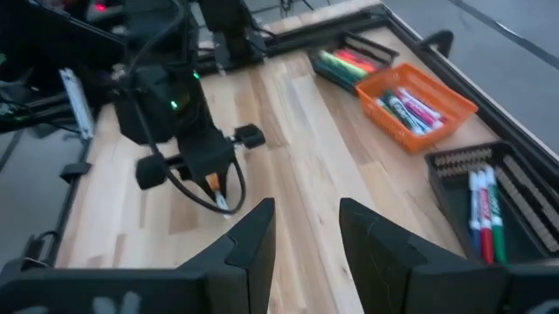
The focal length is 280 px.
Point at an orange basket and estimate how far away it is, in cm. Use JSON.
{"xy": [404, 77], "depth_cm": 51.0}
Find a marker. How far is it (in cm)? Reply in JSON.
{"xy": [490, 173], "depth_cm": 38.6}
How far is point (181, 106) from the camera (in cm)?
29.7
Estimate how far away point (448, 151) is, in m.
0.38
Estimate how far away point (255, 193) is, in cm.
45.4
